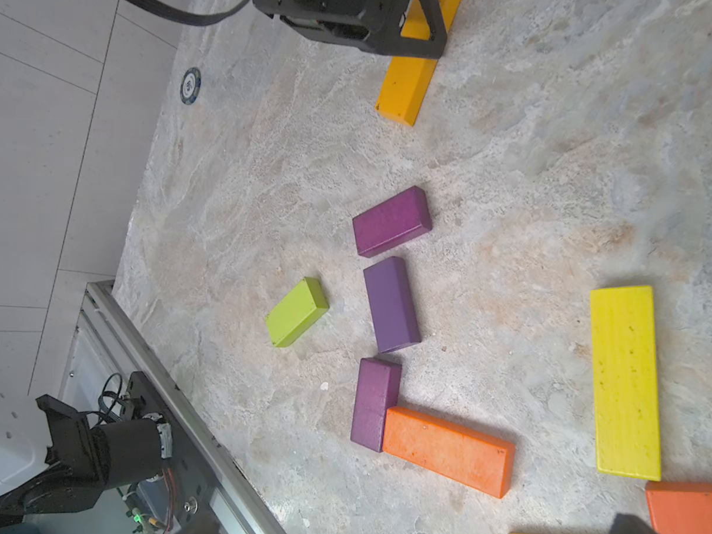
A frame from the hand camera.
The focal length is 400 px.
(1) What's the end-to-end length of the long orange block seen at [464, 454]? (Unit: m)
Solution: 0.092
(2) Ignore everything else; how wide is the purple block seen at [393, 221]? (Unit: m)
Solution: 0.033
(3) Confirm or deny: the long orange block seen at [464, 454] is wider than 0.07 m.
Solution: no
